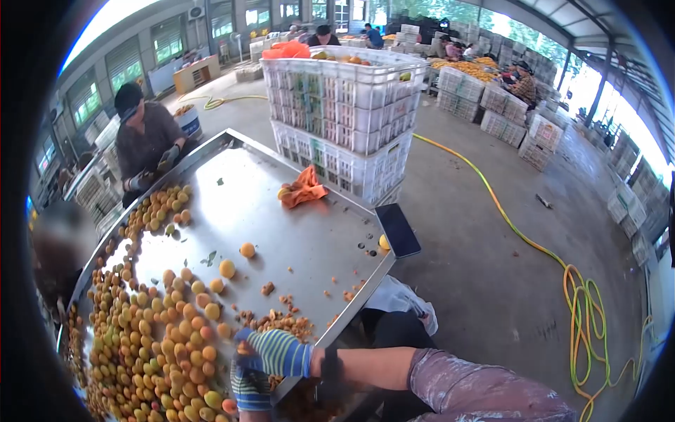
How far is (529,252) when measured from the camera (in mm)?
891

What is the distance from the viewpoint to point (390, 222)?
0.559 metres

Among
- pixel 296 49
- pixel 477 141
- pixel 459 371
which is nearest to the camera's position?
pixel 459 371

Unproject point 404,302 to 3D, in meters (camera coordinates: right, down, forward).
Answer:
(0.172, 0.308, 0.757)

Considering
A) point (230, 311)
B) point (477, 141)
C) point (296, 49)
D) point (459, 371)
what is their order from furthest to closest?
point (477, 141), point (296, 49), point (230, 311), point (459, 371)

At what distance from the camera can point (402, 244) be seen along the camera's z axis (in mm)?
523

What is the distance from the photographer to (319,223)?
2.064 feet

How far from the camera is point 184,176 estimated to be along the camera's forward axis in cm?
71.1

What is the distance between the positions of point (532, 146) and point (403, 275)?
5.113 ft

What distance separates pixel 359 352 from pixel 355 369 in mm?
32

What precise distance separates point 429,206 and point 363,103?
0.831 meters

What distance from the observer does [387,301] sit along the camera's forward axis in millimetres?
742

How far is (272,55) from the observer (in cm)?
53.3

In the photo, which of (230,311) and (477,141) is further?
(477,141)

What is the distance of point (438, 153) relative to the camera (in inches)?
58.48

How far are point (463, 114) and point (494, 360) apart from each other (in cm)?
207.6

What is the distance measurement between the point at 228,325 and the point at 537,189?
1895 mm

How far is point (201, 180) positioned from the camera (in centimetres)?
70.4

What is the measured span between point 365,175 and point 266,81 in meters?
0.497

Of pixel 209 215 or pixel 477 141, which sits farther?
pixel 477 141

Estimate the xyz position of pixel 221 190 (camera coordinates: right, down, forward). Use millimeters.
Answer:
(-497, -106, 674)

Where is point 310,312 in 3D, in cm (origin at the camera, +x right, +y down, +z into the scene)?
(-11.3, 22.1, 47.2)

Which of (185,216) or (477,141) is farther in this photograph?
(477,141)
